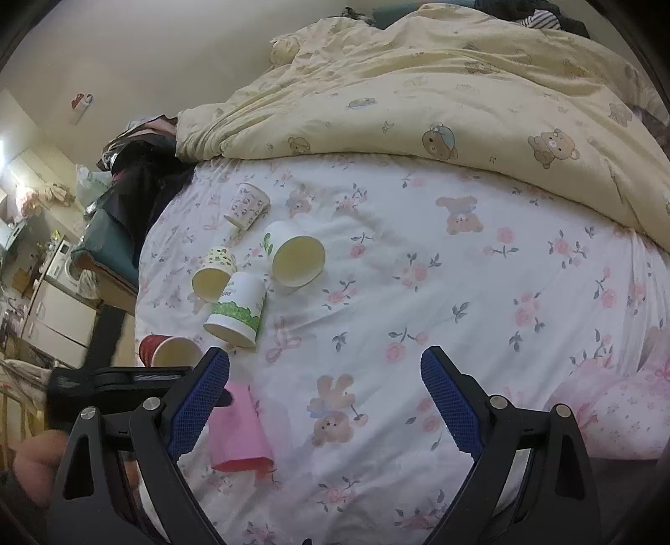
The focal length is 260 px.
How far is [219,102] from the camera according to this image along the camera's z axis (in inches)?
47.73

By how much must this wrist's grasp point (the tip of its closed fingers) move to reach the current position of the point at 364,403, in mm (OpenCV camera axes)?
(38, 83, 96)

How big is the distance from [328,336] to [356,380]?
0.203 ft

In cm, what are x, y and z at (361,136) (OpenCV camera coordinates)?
(5.8, -22.5, 36.3)

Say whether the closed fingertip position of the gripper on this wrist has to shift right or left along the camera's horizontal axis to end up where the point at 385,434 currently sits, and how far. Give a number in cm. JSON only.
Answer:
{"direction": "right", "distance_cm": 5.3}

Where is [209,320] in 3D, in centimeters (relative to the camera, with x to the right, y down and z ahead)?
(-13.9, 5.0, 28.6)

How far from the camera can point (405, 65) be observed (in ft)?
1.364

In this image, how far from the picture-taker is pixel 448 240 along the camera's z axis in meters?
0.264

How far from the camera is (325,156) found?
45.3cm

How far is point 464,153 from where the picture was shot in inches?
10.57

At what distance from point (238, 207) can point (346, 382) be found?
34.0 cm

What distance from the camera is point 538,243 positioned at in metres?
0.203

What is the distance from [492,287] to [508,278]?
0.021m

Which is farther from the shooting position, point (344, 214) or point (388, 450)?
point (344, 214)

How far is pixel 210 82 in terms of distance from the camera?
1.098m

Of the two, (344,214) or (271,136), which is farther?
(271,136)

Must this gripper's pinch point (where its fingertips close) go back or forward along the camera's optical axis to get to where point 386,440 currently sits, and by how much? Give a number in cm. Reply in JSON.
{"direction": "forward", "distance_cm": 6.2}

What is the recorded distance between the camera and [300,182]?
17.80 inches

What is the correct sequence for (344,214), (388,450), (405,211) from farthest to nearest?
(344,214) > (405,211) > (388,450)

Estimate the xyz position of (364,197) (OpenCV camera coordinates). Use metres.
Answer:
(0.057, -0.115, 0.352)

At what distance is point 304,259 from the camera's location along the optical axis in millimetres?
316

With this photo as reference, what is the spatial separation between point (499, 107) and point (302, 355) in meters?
0.414

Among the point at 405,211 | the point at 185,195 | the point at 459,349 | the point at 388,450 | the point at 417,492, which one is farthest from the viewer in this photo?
the point at 185,195

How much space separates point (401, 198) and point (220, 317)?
272mm

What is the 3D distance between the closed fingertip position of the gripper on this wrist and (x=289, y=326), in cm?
18.8

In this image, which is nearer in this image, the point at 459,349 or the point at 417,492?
the point at 417,492

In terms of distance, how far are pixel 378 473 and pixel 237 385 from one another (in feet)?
0.642
